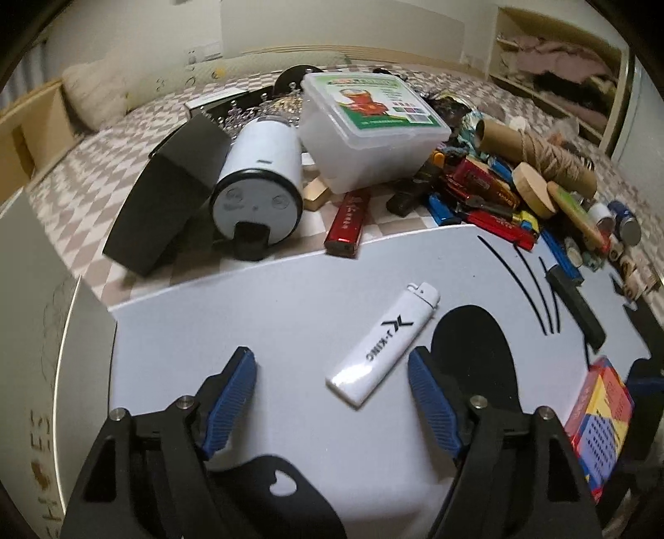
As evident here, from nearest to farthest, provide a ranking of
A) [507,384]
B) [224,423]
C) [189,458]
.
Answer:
[189,458] → [224,423] → [507,384]

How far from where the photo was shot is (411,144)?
0.16 metres

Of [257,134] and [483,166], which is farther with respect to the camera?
[483,166]

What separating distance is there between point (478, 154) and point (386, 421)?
0.31 meters

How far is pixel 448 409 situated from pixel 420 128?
0.584 ft

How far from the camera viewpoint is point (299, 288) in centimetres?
15.1

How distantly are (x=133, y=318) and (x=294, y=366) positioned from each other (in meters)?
0.12

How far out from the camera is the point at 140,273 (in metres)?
0.16

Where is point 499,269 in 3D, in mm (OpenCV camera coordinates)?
(126, -11, 159)

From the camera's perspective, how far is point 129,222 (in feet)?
0.41

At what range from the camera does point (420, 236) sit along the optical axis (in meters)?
0.18

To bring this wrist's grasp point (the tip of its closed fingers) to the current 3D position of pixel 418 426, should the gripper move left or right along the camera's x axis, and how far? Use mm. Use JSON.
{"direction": "right", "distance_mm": 42}

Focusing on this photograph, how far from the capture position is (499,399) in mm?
105

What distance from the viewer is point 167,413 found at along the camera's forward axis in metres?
0.07

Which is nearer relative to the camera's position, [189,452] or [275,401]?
[189,452]

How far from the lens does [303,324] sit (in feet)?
0.45

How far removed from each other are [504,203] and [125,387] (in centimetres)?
34.6

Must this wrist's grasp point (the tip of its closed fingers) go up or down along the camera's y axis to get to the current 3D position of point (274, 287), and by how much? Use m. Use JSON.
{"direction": "up", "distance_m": 0.033}

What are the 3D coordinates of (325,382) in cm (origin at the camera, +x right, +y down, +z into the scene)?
(-0.2, 4.7, 11.7)

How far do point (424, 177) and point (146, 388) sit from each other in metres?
0.27

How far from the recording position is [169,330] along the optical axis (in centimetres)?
13.4

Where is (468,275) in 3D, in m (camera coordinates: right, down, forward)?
(0.095, -0.007, 0.156)

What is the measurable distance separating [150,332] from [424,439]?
0.552 ft

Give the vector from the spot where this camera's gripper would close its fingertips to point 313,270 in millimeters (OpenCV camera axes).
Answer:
(-9, -44, 29)

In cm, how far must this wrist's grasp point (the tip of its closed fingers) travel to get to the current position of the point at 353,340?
1.4

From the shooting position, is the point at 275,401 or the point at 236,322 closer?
the point at 275,401

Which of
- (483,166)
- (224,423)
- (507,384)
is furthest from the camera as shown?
(483,166)
